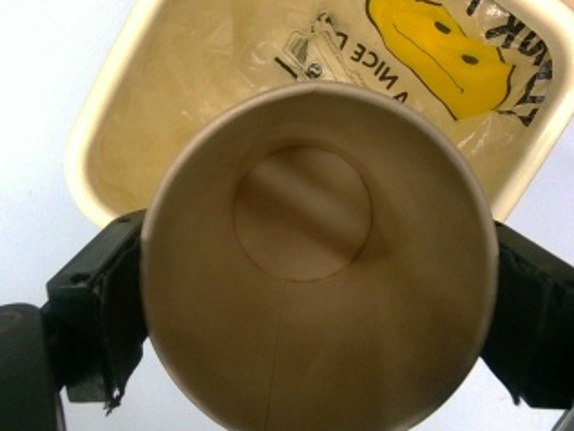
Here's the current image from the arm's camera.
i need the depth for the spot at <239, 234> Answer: Close to 16.2 centimeters.
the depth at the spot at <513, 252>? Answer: It's 8.0 centimeters away.
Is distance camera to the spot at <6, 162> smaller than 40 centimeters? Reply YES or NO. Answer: YES
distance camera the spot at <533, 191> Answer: About 30.9 centimeters from the camera.
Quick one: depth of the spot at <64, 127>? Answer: Estimated at 27.5 centimeters.
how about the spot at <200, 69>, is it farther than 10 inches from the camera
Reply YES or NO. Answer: NO
